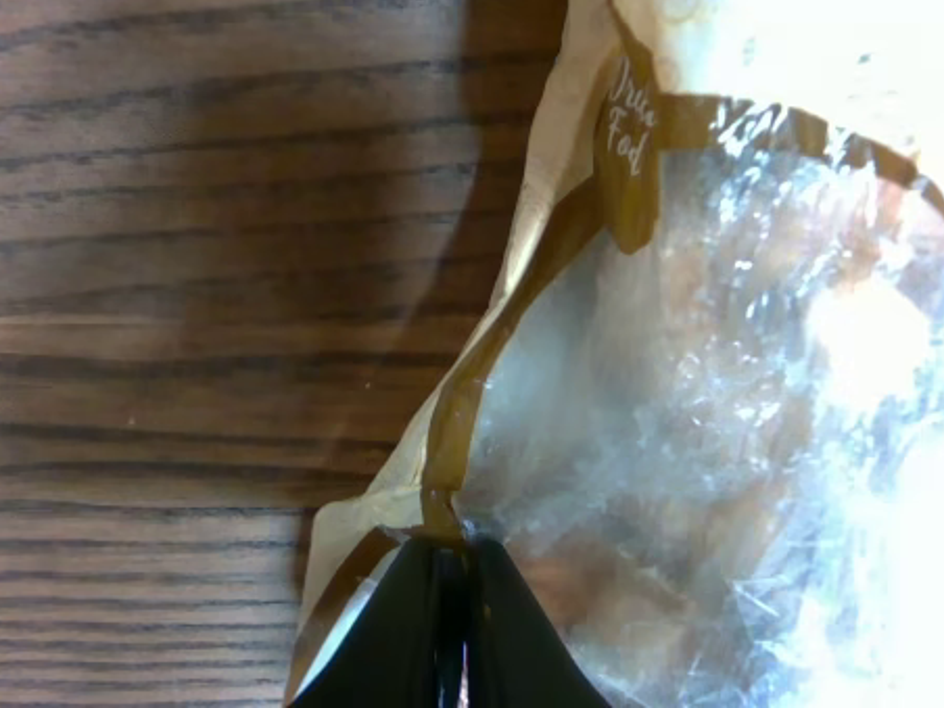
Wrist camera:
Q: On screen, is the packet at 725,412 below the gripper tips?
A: no
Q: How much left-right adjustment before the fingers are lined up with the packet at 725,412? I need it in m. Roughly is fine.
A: 0.04 to the right
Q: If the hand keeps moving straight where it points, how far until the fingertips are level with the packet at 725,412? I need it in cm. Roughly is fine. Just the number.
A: 1
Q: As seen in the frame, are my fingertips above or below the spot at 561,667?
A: above
